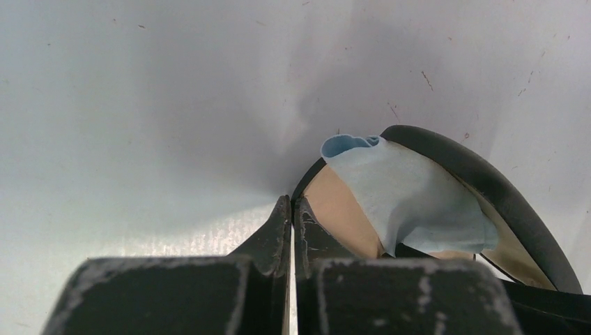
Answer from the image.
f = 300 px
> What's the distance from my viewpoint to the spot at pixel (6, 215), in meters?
Maybe 0.109 meters.
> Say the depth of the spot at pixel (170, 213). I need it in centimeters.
It's about 13.5 centimeters away.
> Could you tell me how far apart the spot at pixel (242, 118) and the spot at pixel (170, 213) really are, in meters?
About 0.054 meters.
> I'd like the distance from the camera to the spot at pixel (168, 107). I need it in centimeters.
Looks like 12.1 centimeters.
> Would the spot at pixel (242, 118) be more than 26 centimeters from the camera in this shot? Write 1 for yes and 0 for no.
0
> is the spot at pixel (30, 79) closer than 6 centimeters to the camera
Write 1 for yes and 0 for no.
0
